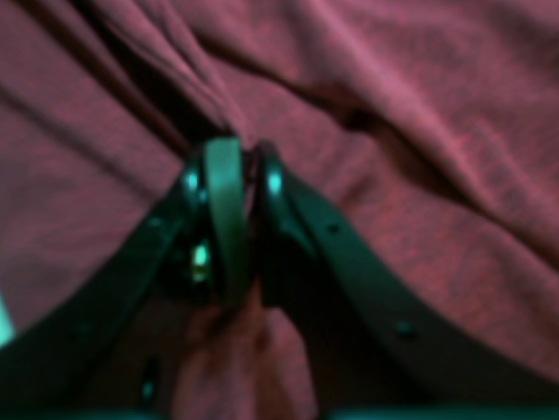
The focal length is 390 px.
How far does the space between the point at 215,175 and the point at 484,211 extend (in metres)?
0.110

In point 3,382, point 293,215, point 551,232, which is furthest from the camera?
point 551,232

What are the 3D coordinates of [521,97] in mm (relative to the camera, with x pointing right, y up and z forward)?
(98, 46, 166)

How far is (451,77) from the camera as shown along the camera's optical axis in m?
0.167

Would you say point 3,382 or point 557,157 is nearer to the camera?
point 3,382

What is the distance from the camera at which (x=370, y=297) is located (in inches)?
2.58

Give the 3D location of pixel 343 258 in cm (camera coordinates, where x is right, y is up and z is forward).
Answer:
(1.2, -0.9, 7.5)

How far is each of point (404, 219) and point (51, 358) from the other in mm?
130

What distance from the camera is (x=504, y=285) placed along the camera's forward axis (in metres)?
0.156

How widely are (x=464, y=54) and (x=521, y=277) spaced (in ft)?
0.301

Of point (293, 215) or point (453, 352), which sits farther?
point (293, 215)

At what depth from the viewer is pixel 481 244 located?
0.519 ft

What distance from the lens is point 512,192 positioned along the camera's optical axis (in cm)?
15.8

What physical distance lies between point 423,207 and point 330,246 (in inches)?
3.58

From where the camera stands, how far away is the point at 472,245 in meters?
0.158

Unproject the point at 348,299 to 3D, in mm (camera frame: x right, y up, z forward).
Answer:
(11, -14, 65)

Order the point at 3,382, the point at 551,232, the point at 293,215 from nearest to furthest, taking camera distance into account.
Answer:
the point at 3,382 < the point at 293,215 < the point at 551,232

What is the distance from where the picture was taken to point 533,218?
0.509ft

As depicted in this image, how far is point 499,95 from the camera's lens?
16.6 centimetres

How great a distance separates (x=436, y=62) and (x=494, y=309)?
0.101 m

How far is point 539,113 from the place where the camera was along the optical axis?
166 mm

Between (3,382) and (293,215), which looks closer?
(3,382)

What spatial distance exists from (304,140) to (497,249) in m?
0.084
